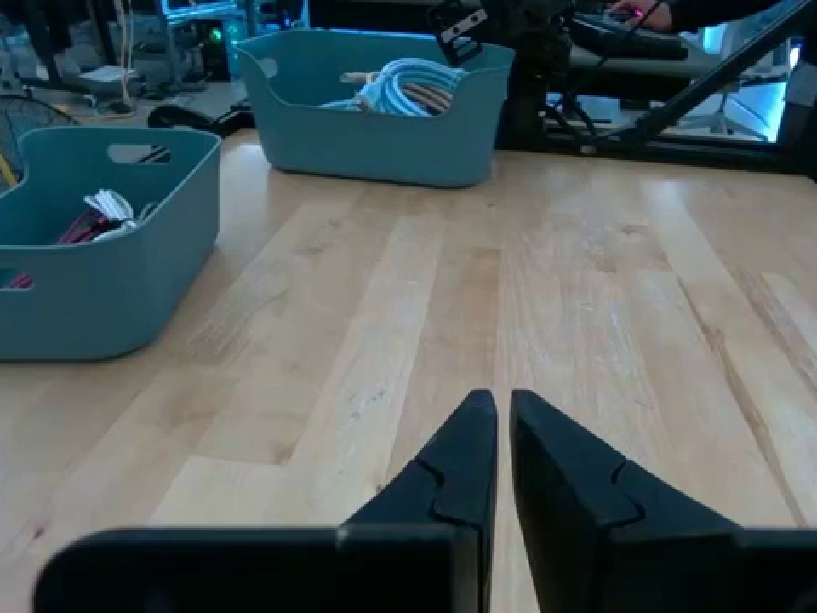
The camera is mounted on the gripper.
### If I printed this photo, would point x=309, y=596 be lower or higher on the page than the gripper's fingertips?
Lower

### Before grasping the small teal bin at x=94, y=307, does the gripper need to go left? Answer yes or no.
Yes

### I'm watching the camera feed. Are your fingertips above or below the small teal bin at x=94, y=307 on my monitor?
Below

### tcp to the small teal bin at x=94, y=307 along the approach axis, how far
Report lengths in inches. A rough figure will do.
7 inches

